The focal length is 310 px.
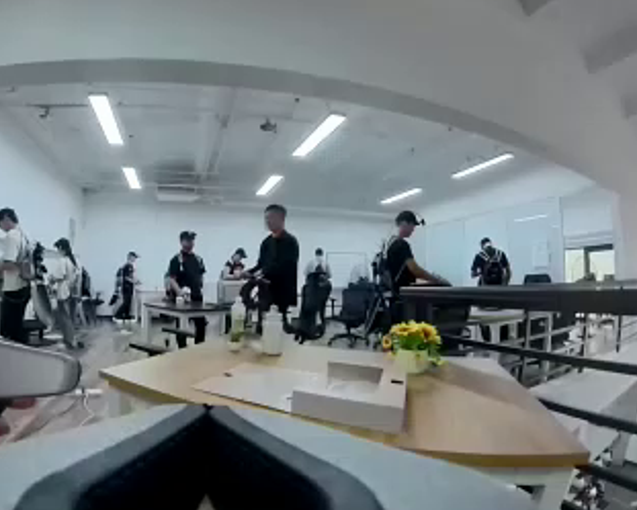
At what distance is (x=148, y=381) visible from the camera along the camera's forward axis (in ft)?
2.425

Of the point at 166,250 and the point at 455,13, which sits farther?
the point at 166,250

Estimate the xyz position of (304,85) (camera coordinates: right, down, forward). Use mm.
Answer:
(-40, -983, 1704)

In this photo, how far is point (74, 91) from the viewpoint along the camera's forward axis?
101.56 inches

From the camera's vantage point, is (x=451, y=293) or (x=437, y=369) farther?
(x=451, y=293)

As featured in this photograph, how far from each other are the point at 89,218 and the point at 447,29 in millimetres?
5998

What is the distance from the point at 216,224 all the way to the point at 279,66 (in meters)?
4.647

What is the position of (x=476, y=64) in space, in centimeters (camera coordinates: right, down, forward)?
(131.1, -144.3, 225.2)

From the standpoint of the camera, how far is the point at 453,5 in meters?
2.258

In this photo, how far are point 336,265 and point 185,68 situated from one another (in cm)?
543.1

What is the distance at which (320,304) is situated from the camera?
3.847 m

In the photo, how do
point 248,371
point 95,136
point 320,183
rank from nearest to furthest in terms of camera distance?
point 248,371, point 95,136, point 320,183

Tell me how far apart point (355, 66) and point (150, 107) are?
3.121m

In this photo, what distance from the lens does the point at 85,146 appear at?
398.7 centimetres

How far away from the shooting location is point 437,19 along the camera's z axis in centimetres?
213.0

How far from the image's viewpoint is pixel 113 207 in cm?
494.2

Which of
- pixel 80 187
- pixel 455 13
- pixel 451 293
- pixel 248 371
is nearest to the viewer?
pixel 248 371

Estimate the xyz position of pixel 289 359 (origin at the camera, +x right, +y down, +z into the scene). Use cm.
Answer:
(-9.7, 39.9, 116.1)

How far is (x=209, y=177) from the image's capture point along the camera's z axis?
554.6 centimetres

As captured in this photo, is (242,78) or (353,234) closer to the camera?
(242,78)

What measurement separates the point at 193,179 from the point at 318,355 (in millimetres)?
5153

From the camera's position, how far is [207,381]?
0.810 meters

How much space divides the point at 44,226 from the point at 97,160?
158.8 cm
